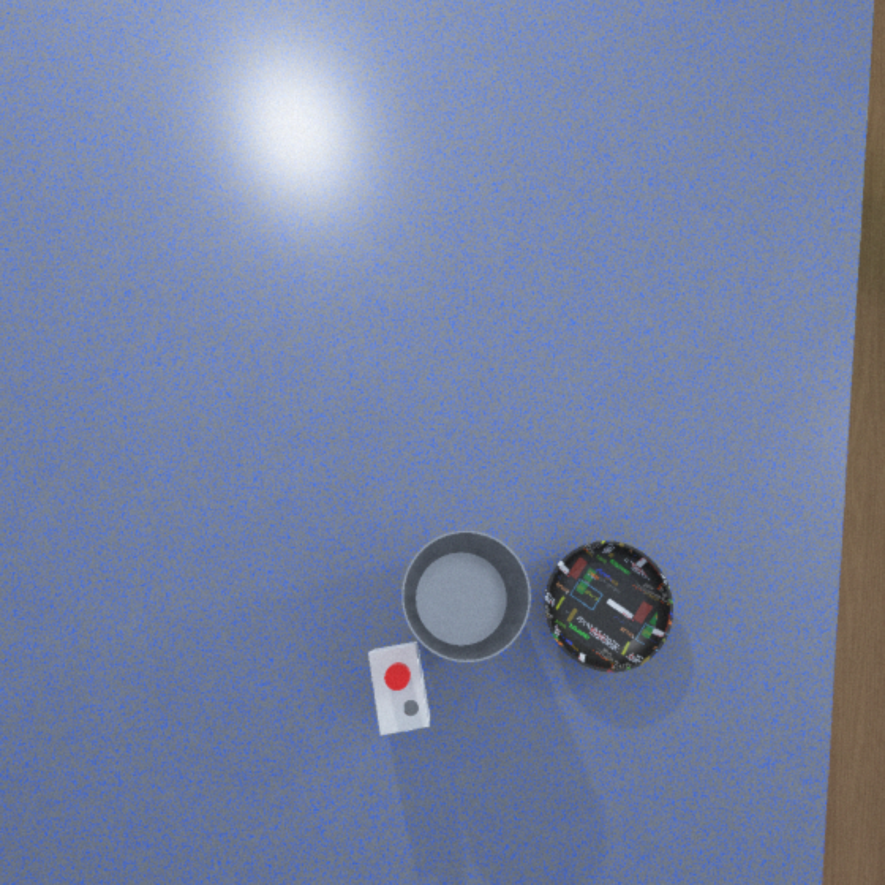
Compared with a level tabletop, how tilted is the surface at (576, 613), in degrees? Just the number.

0

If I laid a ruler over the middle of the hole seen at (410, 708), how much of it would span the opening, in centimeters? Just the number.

1.2

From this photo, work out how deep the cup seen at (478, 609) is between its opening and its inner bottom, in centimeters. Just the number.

10.7

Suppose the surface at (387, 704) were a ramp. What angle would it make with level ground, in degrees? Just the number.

0

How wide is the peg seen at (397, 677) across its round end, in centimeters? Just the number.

1.9

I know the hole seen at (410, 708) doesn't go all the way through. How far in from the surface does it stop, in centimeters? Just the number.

1.2

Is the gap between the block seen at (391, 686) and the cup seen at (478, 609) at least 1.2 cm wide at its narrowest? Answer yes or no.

no

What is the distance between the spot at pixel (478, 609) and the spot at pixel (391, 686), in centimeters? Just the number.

12.8

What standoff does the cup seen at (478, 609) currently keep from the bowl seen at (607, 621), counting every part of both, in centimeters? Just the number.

2.5

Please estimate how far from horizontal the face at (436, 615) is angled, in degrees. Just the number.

0

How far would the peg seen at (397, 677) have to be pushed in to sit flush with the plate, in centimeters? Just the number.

2.6

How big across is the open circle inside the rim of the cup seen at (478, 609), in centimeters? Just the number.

9.3

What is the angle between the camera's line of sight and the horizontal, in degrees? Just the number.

77

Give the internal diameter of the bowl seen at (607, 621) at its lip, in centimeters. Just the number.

10.4

